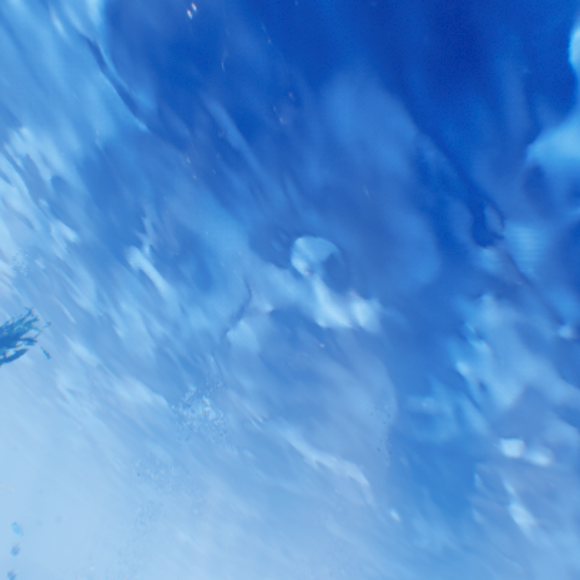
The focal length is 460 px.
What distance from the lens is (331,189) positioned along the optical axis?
10261 mm

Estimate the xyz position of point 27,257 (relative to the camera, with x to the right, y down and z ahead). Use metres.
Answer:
(-11.80, -1.47, 19.07)

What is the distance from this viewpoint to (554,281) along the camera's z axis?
380 inches

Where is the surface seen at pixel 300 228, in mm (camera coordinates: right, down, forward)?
(184, -1558, 11383)

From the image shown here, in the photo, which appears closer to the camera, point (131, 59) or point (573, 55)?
point (573, 55)

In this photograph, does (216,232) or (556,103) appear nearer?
(556,103)

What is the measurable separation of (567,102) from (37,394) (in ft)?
117

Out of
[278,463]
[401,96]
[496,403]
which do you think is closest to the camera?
[401,96]

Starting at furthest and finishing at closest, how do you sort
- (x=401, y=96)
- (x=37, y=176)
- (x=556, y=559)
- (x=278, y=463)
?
(x=278, y=463) → (x=556, y=559) → (x=37, y=176) → (x=401, y=96)

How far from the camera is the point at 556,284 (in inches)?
381

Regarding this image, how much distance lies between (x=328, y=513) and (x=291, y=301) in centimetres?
1273

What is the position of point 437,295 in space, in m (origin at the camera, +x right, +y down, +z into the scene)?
(3.24, 0.07, 11.05)

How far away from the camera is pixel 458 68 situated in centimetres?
769

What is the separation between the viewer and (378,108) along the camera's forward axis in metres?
8.63

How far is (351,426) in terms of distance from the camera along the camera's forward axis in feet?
53.2

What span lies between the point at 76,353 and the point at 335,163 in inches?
774

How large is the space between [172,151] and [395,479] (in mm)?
13322

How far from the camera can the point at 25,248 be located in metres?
18.7

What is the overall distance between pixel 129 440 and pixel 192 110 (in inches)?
965

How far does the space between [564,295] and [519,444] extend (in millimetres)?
5202

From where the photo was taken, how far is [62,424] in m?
34.7

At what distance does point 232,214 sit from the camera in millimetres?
12012

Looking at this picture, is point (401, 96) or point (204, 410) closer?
point (401, 96)
